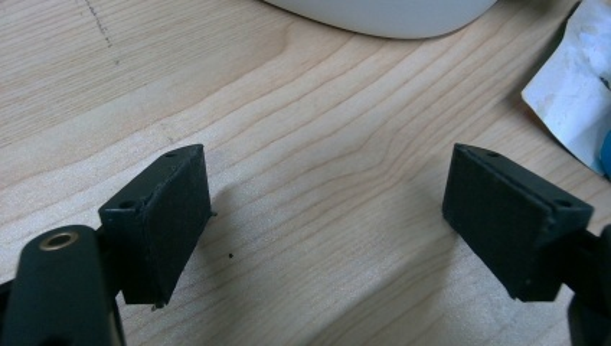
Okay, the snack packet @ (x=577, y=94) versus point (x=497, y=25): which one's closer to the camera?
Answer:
the snack packet @ (x=577, y=94)
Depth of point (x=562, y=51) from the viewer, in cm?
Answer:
12.4 cm
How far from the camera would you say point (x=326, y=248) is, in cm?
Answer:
9.7 cm
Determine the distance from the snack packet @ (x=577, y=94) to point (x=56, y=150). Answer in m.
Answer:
0.193 m
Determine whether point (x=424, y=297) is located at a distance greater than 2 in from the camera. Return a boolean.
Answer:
true
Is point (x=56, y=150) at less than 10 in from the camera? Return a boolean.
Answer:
true
